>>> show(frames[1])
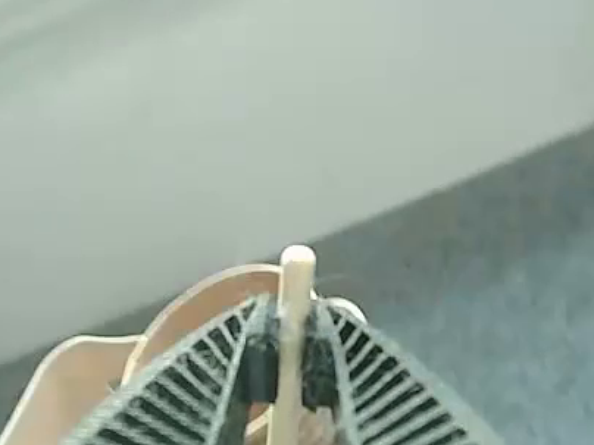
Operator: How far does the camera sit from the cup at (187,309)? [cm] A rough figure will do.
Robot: about 26 cm
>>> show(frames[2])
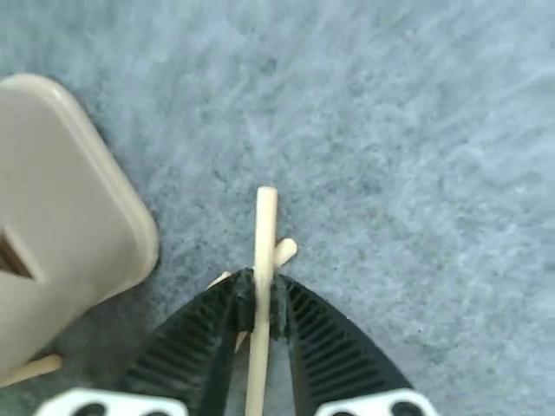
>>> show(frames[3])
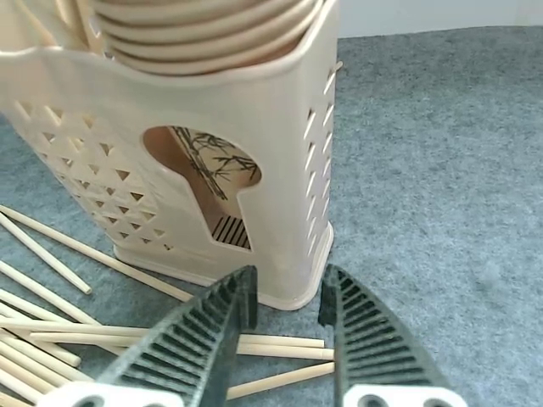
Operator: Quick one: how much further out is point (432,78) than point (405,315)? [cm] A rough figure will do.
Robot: about 15 cm
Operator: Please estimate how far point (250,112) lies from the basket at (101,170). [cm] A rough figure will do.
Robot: about 9 cm
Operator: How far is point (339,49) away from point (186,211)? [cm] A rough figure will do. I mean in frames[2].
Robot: about 6 cm
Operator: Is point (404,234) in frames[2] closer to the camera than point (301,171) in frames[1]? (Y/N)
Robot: Y
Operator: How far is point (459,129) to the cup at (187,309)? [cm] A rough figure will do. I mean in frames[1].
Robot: about 32 cm
